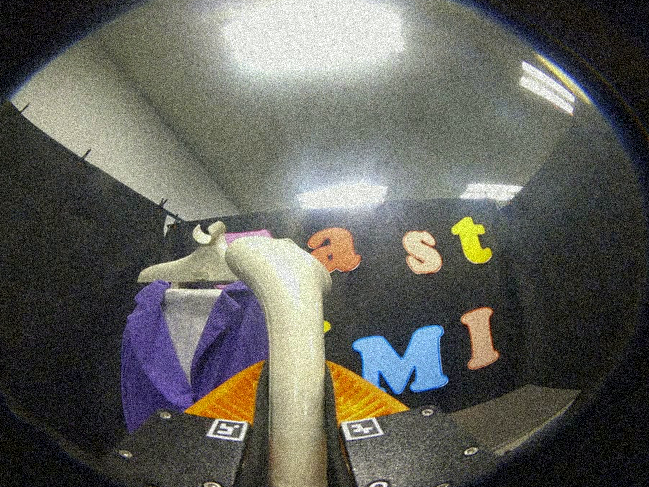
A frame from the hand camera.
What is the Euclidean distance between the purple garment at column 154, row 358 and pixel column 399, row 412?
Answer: A straight line from the purple garment at column 154, row 358 to pixel column 399, row 412 would be 15.1 inches long.
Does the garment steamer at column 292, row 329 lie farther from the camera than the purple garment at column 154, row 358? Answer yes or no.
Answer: No.
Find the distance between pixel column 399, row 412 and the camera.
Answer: Pixel column 399, row 412 appears at a camera distance of 2.4 inches.
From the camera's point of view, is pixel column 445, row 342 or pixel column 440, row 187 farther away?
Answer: Comparing how far pixel column 440, row 187 and pixel column 445, row 342 are from the camera, the farther is pixel column 440, row 187.
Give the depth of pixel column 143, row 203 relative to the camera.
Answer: Pixel column 143, row 203 is at a depth of 39.9 inches.
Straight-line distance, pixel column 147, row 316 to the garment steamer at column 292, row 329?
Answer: Between pixel column 147, row 316 and the garment steamer at column 292, row 329, the distance is 13.5 inches.
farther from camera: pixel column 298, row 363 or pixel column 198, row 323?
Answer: Of pixel column 298, row 363 and pixel column 198, row 323, the camera is farther from pixel column 198, row 323.
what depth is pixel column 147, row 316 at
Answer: The distance between the lens and pixel column 147, row 316 is 11.7 inches.
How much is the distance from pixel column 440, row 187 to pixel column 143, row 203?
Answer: As the crow flies, pixel column 440, row 187 to pixel column 143, row 203 is 131.5 inches.
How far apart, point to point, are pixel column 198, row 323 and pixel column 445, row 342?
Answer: The distance separating pixel column 198, row 323 and pixel column 445, row 342 is roughly 33.3 inches.
